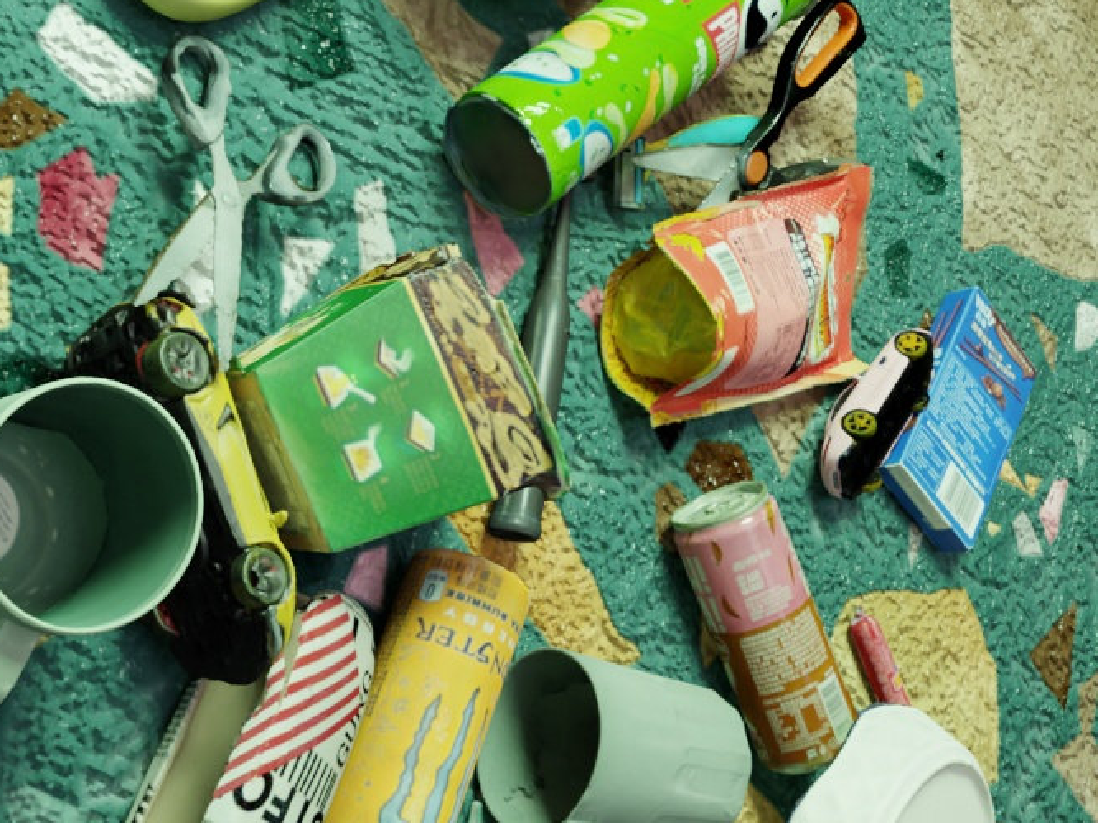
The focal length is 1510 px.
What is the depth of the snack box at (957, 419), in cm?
97.5
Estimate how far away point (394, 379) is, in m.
0.584
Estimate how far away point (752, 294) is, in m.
0.804
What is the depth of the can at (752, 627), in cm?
80.2
